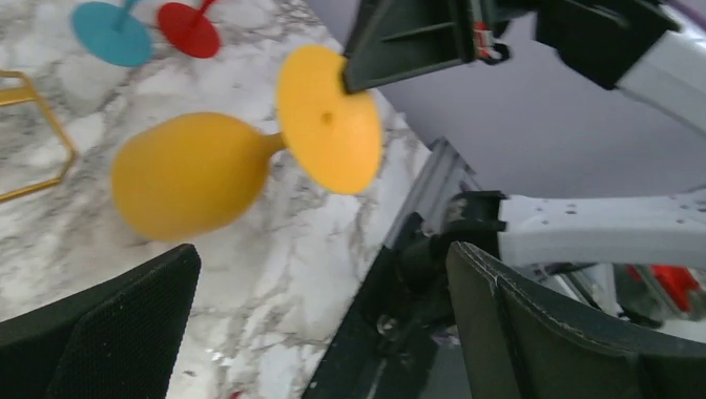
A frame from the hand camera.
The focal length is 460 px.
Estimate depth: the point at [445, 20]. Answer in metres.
approx. 0.263 metres
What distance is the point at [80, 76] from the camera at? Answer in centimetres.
approx. 38.9 centimetres
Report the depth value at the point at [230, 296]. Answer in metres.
approx. 0.398 metres
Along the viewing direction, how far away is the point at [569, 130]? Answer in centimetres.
approx. 69.0 centimetres
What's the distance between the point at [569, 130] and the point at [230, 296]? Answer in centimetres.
approx. 55.8 centimetres
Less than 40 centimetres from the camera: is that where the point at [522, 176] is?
no
